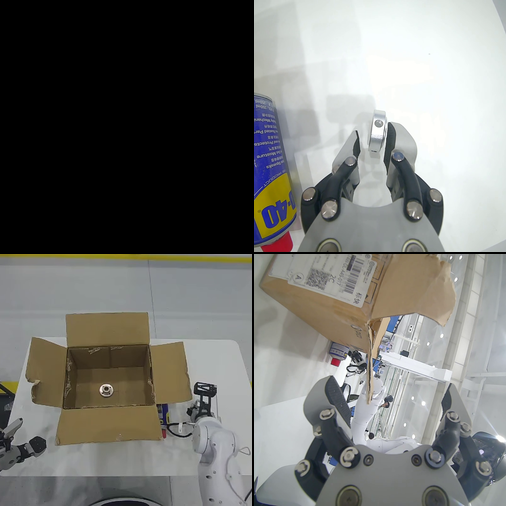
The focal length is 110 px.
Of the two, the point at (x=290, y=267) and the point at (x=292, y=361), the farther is the point at (x=292, y=361).
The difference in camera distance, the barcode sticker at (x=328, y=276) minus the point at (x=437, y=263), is 0.049 meters.
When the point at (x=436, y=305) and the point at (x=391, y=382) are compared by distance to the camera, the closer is the point at (x=436, y=305).
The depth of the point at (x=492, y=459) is 0.348 meters.
